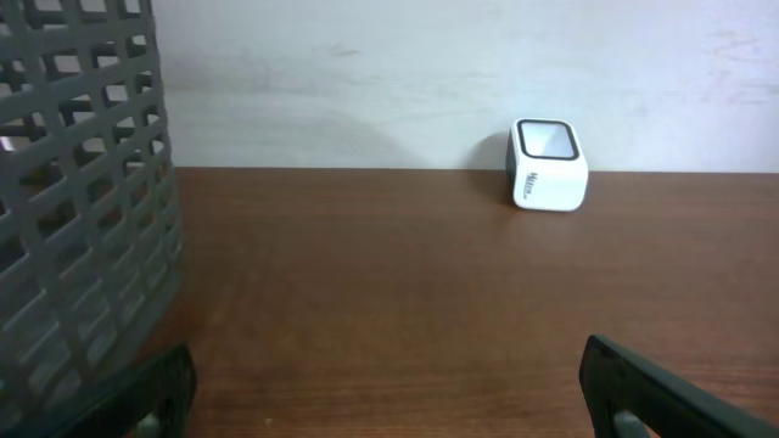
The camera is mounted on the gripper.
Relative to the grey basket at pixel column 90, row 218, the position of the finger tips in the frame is lower.
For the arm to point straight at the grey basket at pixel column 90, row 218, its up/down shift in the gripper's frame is 2.6 centimetres down.
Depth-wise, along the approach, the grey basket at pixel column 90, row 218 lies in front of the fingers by 13.2 centimetres.
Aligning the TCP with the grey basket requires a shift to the left.
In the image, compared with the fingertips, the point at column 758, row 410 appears lower.
